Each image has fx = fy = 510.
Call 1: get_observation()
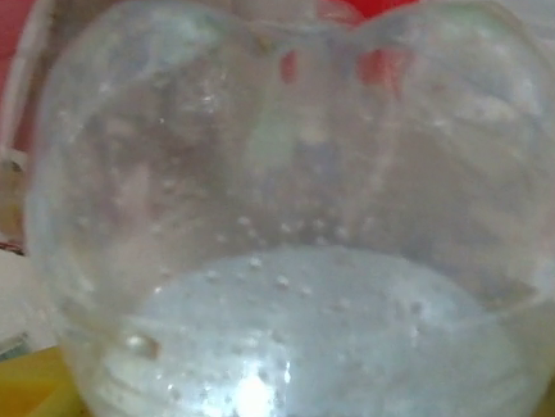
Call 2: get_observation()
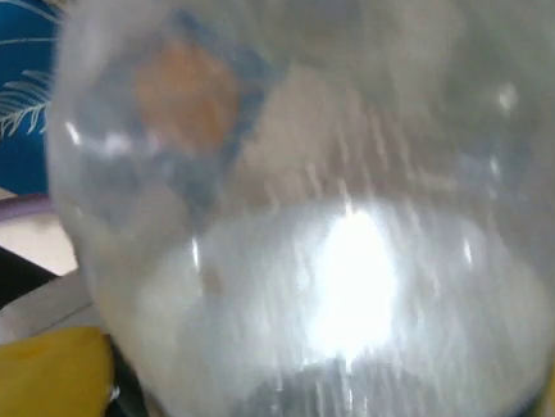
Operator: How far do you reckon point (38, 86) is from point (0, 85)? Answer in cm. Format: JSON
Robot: {"estimate_cm": 4.2}
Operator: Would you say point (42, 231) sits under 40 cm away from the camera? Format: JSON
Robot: {"estimate": false}
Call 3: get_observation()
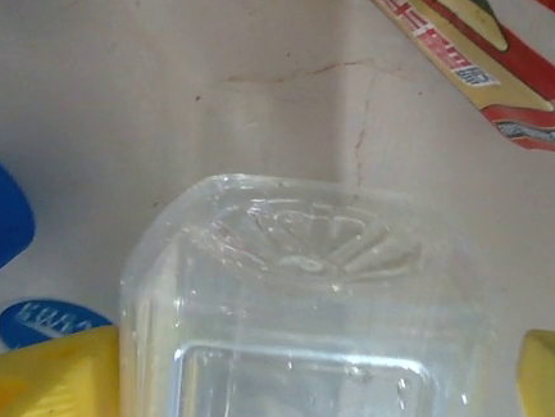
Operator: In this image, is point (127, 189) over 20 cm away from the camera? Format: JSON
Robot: {"estimate": false}
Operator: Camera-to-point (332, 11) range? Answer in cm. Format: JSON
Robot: {"estimate_cm": 12.1}
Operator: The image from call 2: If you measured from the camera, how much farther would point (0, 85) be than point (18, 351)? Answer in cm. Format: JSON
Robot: {"estimate_cm": 55.9}
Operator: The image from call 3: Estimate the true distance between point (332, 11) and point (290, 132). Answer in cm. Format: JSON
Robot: {"estimate_cm": 3.2}
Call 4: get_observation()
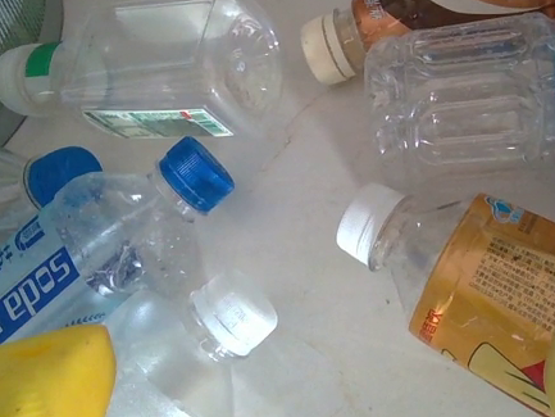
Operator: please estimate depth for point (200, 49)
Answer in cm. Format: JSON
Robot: {"estimate_cm": 20.6}
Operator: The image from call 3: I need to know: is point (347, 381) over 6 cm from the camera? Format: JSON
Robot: {"estimate": true}
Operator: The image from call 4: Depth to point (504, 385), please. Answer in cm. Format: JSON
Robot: {"estimate_cm": 15.1}
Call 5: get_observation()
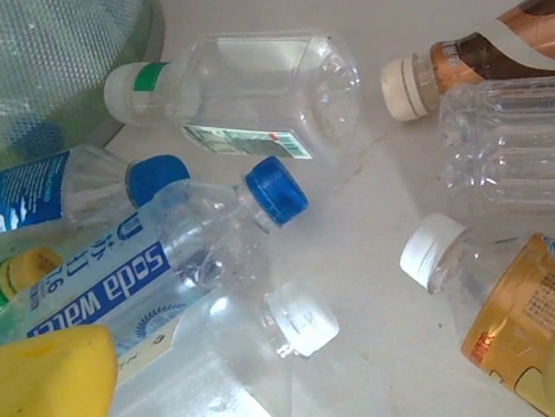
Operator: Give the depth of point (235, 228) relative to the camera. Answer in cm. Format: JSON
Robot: {"estimate_cm": 24.5}
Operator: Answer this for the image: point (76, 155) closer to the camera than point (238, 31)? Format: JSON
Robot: {"estimate": true}
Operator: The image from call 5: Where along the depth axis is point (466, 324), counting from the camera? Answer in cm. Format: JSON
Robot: {"estimate_cm": 18.7}
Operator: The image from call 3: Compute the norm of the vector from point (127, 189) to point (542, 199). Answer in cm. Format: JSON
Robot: {"estimate_cm": 11.0}
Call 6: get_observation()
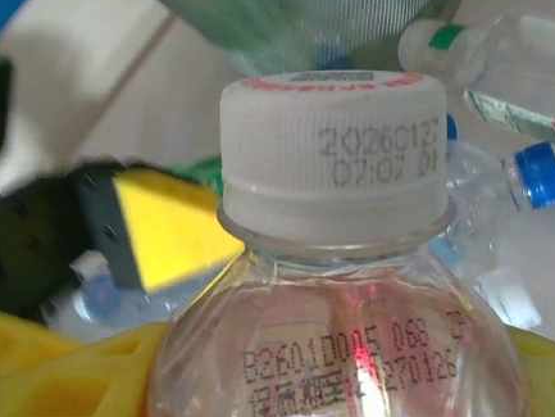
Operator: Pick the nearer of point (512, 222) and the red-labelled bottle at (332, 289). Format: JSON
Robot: {"estimate": "red-labelled bottle at (332, 289)"}
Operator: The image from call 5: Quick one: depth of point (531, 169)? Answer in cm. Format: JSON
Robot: {"estimate_cm": 18.2}
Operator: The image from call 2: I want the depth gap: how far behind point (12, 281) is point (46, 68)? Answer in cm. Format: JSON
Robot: {"estimate_cm": 46.3}
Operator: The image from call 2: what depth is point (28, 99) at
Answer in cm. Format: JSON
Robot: {"estimate_cm": 65.6}
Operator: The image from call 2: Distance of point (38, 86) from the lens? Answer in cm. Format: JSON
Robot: {"estimate_cm": 65.8}
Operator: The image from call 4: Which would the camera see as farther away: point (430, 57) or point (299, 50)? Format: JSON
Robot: {"estimate": "point (299, 50)"}
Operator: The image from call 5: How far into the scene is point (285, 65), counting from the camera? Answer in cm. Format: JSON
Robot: {"estimate_cm": 23.8}
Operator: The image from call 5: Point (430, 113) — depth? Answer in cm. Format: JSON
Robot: {"estimate_cm": 25.3}
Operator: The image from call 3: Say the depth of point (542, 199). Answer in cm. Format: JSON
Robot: {"estimate_cm": 13.2}
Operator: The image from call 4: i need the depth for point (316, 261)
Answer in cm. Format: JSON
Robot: {"estimate_cm": 23.0}
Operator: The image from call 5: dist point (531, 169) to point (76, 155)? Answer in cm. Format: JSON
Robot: {"estimate_cm": 23.1}
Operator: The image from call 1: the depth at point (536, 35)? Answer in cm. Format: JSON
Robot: {"estimate_cm": 6.8}
